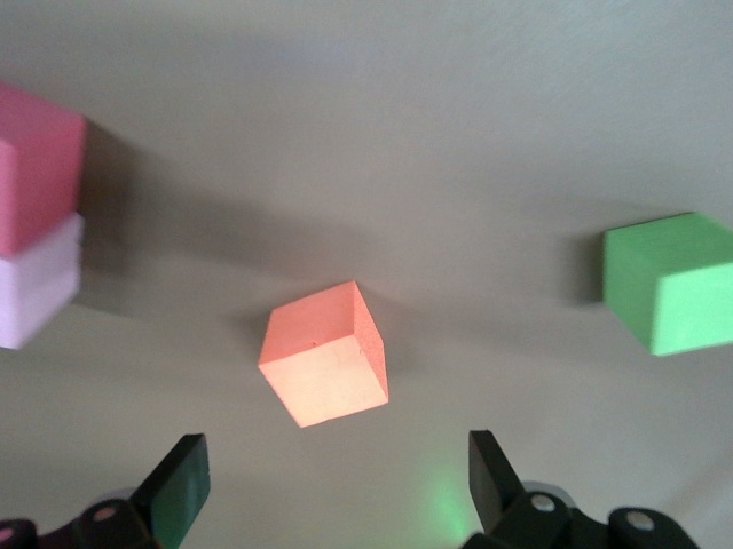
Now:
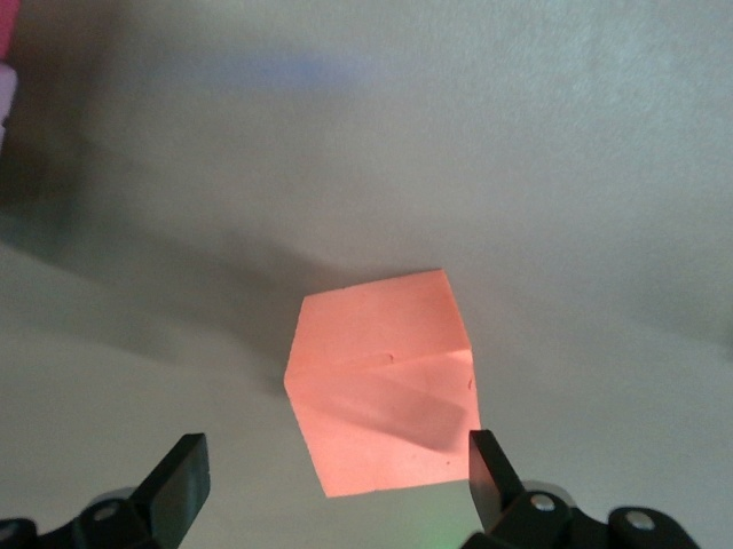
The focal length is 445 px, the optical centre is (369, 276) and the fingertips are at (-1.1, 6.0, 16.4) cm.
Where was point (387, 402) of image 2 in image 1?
[319, 369]
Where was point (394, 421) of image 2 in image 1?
[326, 379]
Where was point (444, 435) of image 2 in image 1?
[355, 383]
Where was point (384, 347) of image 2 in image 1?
[311, 337]
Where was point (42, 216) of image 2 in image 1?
[107, 287]
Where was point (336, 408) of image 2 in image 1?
[292, 377]
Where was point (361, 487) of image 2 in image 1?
[319, 419]
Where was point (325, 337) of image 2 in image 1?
[281, 335]
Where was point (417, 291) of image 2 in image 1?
[335, 297]
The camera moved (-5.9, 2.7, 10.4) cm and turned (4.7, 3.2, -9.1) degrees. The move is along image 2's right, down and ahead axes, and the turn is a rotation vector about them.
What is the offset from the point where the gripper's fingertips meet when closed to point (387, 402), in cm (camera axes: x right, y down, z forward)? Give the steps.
Match in image 1: (319, 369)
Lens distortion: small
With the camera's turn undone = (319, 369) rotated by (-4.7, -3.2, 9.1) degrees = (275, 397)
Parallax in x = 275 - 387 = -112 px
Pixels from centre = 275 - 369 = -94 px
Depth = (focal length * move right - pixels from centre * move ahead) / parallax = (445 * (-5.9) - (-94) * 10.4) / (-112) = (-2625.5 - (-977.6)) / (-112) = -1647.9 / (-112) = 14.7 cm
Right of the camera = (x - centre x) * depth / focal length = (387 - 369) * 14.7 / 445 = 0.6 cm
Down from the camera = (y - centre y) * depth / focal length = (402 - 276) * 14.7 / 445 = 4.2 cm
Offset = (right, down, depth) - fingertips = (0.6, 4.2, 14.7) - (-1.1, 6.0, 16.4) = (1.7, -1.8, -1.7) cm
Would closing now pinch that exact spot? no
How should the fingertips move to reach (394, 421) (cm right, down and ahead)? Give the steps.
Match in image 1: (326, 379)
Lens distortion: small
With the camera's turn undone = (326, 379) rotated by (-4.7, -3.2, 9.1) degrees = (280, 409)
Parallax in x = 280 - 394 = -114 px
Pixels from centre = 280 - 369 = -89 px
Depth = (focal length * move right - pixels from centre * move ahead) / parallax = (445 * (-5.9) - (-89) * 10.4) / (-114) = (-2625.5 - (-925.6)) / (-114) = -1699.9 / (-114) = 14.9 cm
Right of the camera = (x - centre x) * depth / focal length = (394 - 369) * 14.9 / 445 = 0.8 cm
Down from the camera = (y - centre y) * depth / focal length = (421 - 276) * 14.9 / 445 = 4.9 cm
Offset = (right, down, depth) - fingertips = (0.8, 4.9, 14.9) - (-1.1, 6.0, 16.4) = (1.9, -1.1, -1.5) cm
Would closing now pinch that exact spot? maybe
